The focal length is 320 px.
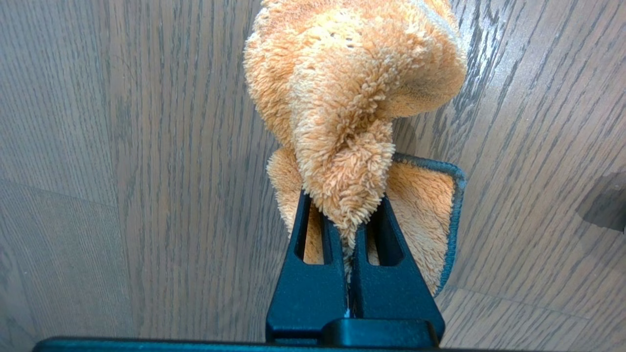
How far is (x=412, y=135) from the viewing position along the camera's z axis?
19.9 centimetres

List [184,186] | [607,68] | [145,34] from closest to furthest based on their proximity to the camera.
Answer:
[607,68] → [145,34] → [184,186]

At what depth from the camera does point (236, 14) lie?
0.633ft

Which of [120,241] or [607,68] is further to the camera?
[120,241]

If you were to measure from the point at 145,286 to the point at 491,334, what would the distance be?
304 millimetres

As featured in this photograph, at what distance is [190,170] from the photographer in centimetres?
24.1

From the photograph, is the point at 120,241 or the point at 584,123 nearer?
the point at 584,123

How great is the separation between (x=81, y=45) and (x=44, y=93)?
0.056 metres

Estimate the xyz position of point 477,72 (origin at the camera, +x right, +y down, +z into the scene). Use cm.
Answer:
(9.3, -5.9, 17.9)

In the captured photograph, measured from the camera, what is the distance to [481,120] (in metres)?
0.188

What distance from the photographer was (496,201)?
203 mm

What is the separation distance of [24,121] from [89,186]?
70mm

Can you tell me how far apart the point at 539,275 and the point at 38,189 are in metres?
0.413

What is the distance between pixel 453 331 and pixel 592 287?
0.100 m

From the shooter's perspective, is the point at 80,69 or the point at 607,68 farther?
the point at 80,69

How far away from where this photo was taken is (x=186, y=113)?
8.84 inches

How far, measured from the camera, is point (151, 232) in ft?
0.894

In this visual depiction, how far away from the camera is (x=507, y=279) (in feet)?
0.726

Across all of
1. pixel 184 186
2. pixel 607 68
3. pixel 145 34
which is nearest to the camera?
pixel 607 68

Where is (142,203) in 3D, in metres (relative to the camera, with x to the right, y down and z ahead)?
(-0.144, 0.023, 0.263)

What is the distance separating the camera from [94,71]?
0.226m

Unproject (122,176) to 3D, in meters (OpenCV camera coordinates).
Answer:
(-0.157, 0.000, 0.257)

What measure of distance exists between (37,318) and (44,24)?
32.4 cm
